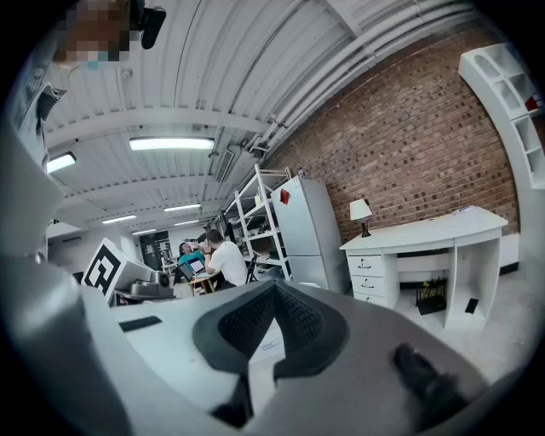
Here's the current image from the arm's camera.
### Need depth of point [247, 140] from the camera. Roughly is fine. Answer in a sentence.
It's 2.4 m away.

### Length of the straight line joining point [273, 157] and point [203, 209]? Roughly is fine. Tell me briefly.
Somewhere around 3.5 m.

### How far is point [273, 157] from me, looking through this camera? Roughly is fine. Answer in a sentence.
It's 2.5 m away.

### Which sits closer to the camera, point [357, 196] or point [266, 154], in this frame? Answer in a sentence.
I'd say point [357, 196].

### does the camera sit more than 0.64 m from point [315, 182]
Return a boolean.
true

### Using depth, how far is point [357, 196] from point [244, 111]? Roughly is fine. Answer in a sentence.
I get 2.1 m.

